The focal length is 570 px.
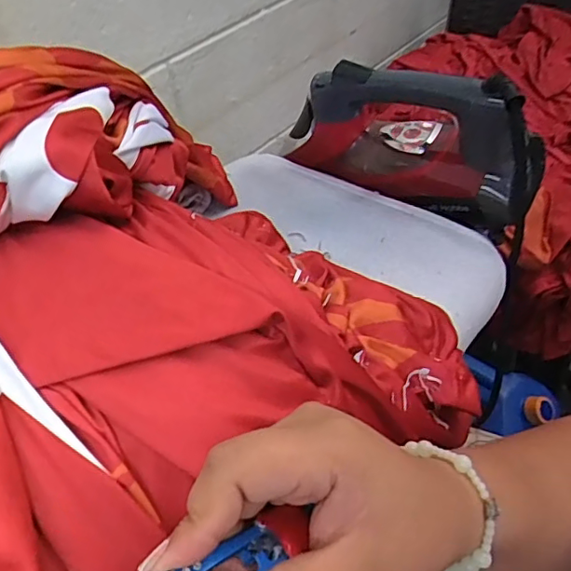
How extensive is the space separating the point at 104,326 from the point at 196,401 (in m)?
0.058

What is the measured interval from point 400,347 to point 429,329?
3.9 centimetres

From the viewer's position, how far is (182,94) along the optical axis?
0.777 metres

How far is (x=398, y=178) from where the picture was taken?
570mm

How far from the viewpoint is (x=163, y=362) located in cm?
27.9

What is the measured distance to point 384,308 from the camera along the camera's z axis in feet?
1.368

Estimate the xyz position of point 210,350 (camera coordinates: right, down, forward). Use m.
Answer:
(-0.038, 0.033, 0.287)

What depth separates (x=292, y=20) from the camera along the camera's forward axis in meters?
0.897

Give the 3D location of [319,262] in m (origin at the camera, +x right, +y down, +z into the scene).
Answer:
(0.027, -0.018, 0.447)

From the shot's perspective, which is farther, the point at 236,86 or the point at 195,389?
the point at 236,86

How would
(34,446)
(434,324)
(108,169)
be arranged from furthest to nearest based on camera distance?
(434,324), (108,169), (34,446)

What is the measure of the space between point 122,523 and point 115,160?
206 mm

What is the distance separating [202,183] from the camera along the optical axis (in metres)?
0.525

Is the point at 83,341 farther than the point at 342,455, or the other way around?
the point at 83,341

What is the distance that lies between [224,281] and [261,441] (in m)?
0.134

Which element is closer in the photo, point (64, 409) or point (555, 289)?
point (64, 409)

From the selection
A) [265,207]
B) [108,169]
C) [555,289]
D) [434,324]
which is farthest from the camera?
[555,289]

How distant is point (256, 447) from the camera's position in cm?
19.3

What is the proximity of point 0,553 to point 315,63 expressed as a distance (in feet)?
3.020

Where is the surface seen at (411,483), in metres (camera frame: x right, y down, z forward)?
(0.046, 0.073, 0.208)

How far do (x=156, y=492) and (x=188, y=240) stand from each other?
0.467 ft

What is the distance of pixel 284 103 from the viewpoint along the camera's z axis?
0.936m

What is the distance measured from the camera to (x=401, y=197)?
570 millimetres
